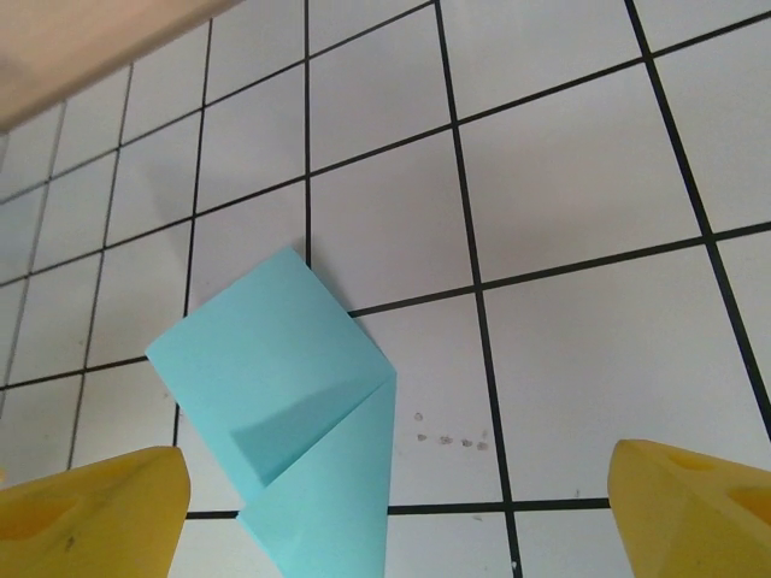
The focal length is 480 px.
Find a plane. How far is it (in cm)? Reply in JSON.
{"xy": [283, 399], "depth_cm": 24.6}
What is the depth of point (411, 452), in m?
0.227
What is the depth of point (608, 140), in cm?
22.9
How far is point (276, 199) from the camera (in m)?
0.315
